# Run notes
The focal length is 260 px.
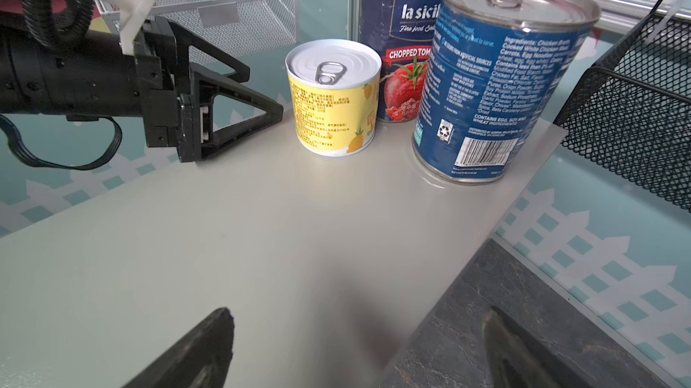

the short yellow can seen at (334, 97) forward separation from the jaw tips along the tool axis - 12.4 centimetres
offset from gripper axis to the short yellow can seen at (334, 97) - left 1.4 centimetres / up 5.6 centimetres
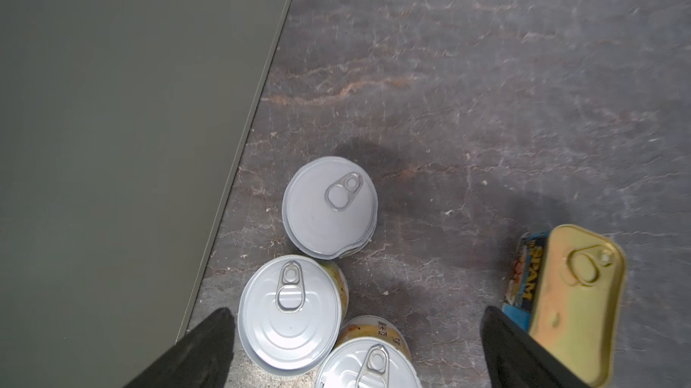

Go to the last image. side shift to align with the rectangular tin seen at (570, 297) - right 15.8 centimetres
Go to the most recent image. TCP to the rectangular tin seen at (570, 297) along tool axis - 6.7 centimetres
